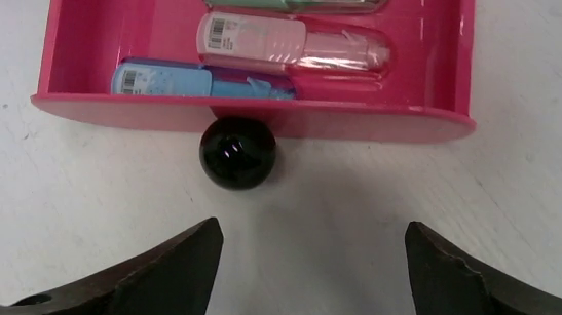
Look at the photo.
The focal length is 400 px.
Q1. Is the breadth of the pink pen smaller than 1.4in? (Y/N)
A1. Y.

Q2. The pink pen — real length? Round it.
A2. ~3in.

